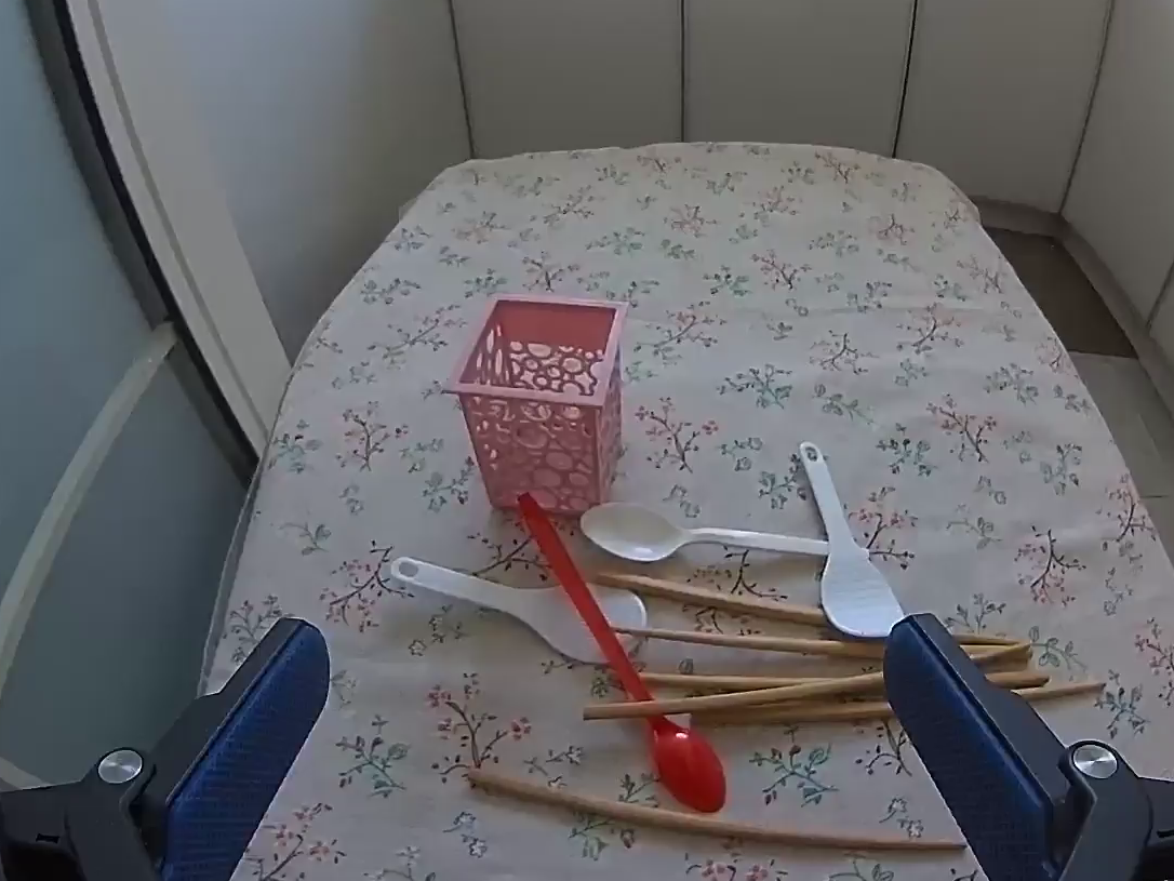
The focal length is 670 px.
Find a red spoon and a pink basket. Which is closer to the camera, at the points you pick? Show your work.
Red spoon: pixel (688, 760), depth ≈ 27.5 cm
Pink basket: pixel (537, 370), depth ≈ 39.1 cm
Comparison: 27.5 < 39.1
Closer to the camera: red spoon
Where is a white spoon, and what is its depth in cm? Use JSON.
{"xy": [634, 531], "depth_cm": 36.6}
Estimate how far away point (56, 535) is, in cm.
22.9
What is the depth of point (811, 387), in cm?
44.6
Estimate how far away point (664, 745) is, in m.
0.281
